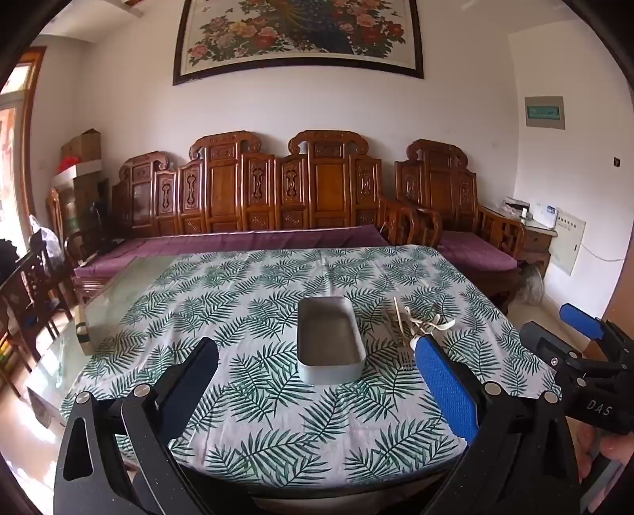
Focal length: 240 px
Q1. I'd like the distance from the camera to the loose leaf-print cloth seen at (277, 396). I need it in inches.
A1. 15.0 inches

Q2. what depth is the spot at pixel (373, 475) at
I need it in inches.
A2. 9.9 inches

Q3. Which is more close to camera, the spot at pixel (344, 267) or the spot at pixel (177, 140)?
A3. the spot at pixel (344, 267)

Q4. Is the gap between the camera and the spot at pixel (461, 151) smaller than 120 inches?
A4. yep

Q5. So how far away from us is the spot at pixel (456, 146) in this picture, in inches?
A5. 56.6 inches

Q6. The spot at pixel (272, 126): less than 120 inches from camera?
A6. yep

